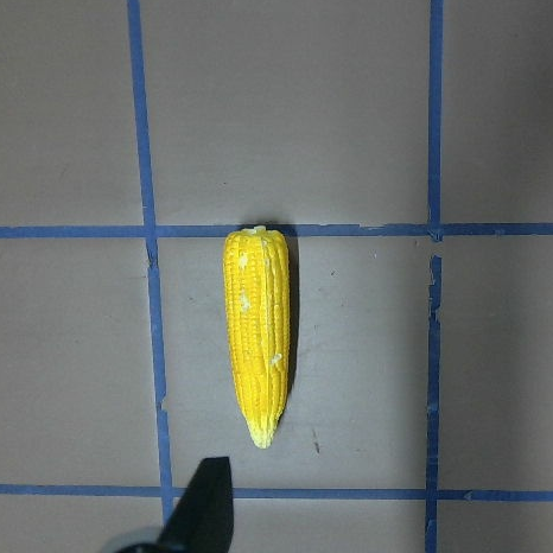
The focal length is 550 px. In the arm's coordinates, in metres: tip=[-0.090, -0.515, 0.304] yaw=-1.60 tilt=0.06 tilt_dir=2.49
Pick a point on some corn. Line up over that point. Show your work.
Corn: pixel (255, 256)
Going straight down, the gripper lands at: (379, 282)
Gap right in the picture ~ -0.095 m
Gap up in the picture ~ 0.028 m
Picture right, in the arm's axes = (cos(yaw), sin(yaw)) = (cos(-1.60), sin(-1.60)) = (-0.029, -1.000)
Picture up, in the arm's axes = (-sin(yaw), cos(yaw)) = (1.000, -0.029)
Move = gap right * picture right + gap up * picture up = -0.095 * (-0.029, -1.000) + 0.028 * (1.000, -0.029) = (0.031, 0.094) m
Goal = tip + move = (-0.090, -0.515) + (0.031, 0.094) = (-0.059, -0.421) m
Length of the move = sqrt(0.031**2 + 0.094**2) = 0.099 m
Lined up before moving (within 0.02 m)? 0.099 >= 0.02, so no
